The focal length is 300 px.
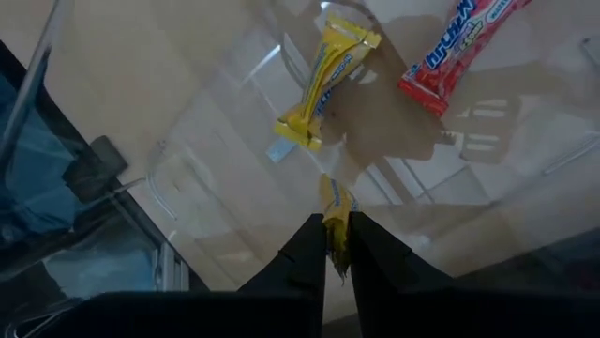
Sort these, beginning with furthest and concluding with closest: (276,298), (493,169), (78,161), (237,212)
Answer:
(78,161) > (237,212) > (493,169) > (276,298)

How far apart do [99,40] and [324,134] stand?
146 millimetres

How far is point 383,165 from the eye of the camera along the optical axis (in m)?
0.157

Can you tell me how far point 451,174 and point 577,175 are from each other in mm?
51

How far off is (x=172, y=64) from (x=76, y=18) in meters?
0.068

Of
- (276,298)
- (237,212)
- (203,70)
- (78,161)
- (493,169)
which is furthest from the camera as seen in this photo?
(78,161)

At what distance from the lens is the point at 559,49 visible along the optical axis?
12.0 cm

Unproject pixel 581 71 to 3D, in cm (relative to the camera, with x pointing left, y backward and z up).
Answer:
(-11.2, -12.1, 3.9)

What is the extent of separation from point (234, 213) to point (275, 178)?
0.129 ft

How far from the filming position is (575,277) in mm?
148

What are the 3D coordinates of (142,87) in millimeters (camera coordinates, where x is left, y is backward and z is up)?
(96, -182, 50)

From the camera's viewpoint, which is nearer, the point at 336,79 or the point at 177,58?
the point at 336,79

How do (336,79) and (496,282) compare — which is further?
(496,282)

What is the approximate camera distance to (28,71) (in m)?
0.204

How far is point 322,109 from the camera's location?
14.3cm

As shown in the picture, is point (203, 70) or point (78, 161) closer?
point (203, 70)

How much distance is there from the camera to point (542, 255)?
0.149m

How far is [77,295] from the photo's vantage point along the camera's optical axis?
0.278 m

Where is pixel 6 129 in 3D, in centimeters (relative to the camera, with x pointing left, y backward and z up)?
(22.3, -22.8, 3.1)

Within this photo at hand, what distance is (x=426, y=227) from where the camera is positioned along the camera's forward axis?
0.162 meters

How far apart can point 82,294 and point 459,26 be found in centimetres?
35.0

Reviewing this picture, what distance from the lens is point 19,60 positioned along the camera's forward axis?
7.99 inches
